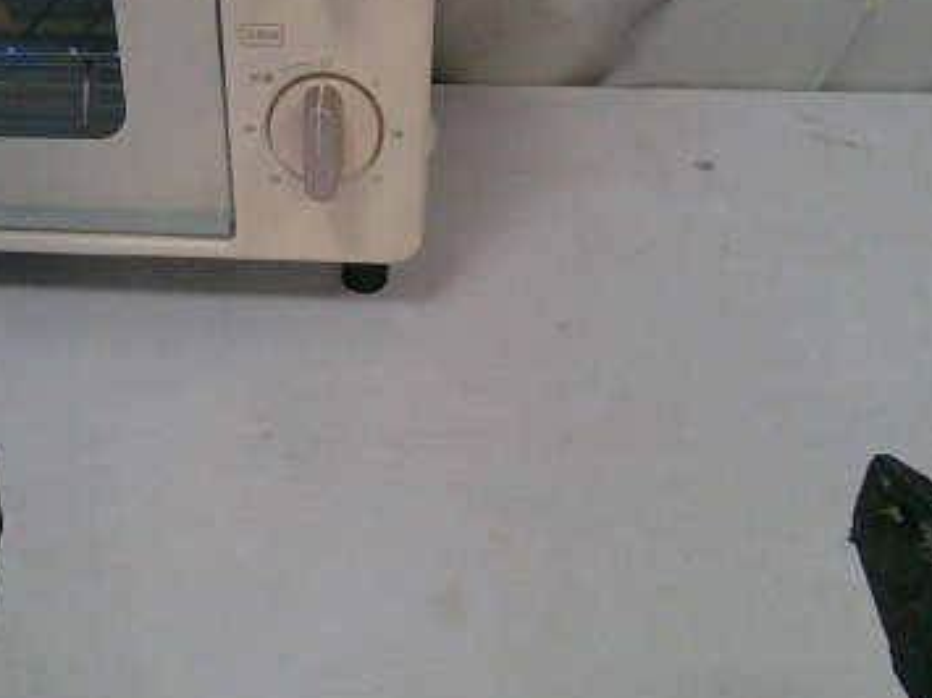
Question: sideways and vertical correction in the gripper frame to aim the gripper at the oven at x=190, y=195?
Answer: Left: 5.4cm; down: 9.4cm.

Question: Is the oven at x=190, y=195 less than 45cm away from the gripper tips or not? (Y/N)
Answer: Y.

